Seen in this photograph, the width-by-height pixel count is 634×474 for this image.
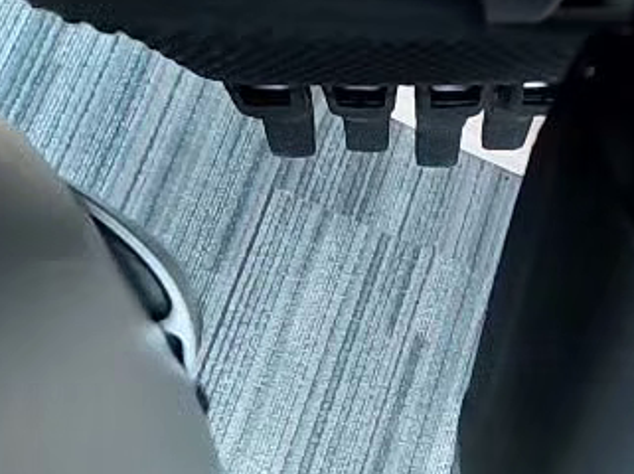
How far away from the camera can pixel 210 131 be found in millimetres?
612

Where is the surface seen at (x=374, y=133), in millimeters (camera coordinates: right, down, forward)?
(16, -29, 164)

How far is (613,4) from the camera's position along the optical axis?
52 mm

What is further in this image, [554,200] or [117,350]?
[117,350]

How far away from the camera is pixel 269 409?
1.891 feet

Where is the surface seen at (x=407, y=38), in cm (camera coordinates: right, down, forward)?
(1.0, -2.1, 6.3)

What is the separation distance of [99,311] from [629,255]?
121 mm

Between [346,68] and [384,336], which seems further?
[384,336]

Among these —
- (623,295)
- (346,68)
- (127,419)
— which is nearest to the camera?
(623,295)

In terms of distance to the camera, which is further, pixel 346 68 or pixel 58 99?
pixel 58 99

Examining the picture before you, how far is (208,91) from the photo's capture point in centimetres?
61.7

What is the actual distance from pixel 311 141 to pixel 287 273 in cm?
44.6

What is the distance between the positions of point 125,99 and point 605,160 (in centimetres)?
60.6

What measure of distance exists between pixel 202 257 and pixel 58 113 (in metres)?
0.185

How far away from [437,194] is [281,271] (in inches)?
7.51

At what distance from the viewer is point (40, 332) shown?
120 millimetres

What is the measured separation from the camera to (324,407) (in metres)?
0.585

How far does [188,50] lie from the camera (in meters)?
0.074

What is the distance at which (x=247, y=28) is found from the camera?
64mm

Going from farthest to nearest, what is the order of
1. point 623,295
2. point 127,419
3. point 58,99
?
point 58,99 > point 127,419 > point 623,295

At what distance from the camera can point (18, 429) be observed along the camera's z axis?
0.346 ft

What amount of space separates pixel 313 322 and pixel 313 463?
136mm

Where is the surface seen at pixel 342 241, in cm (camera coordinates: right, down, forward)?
(2.8, 0.5, 61.5)
